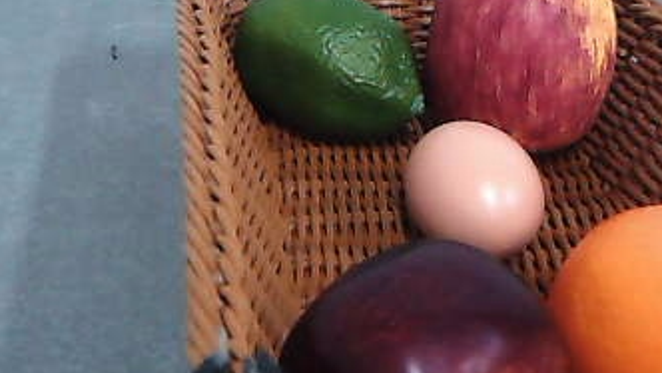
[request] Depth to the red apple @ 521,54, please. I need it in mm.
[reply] 329 millimeters
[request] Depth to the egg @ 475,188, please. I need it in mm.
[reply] 287 millimeters
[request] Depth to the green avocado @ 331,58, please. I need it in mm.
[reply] 345 millimeters
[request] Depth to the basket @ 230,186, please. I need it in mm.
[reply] 253 millimeters
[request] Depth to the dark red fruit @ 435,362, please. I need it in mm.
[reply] 196 millimeters
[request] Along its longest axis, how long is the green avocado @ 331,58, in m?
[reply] 0.082 meters
